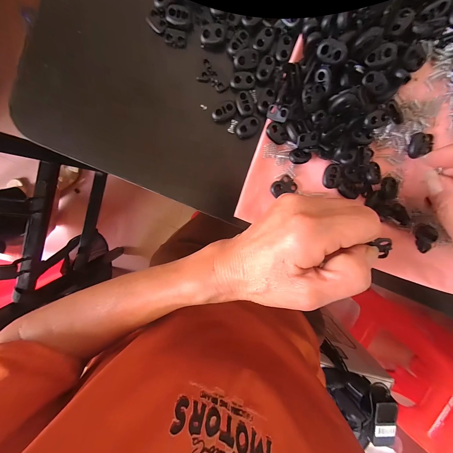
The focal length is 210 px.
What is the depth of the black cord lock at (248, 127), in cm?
18.5
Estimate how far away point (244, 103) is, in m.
0.18
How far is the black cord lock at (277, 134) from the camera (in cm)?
18.5
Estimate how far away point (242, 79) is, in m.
0.18
